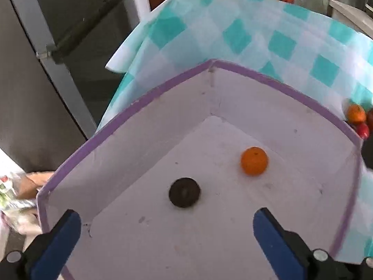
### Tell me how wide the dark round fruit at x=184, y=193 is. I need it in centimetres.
4.1

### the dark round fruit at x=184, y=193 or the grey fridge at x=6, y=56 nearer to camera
dark round fruit

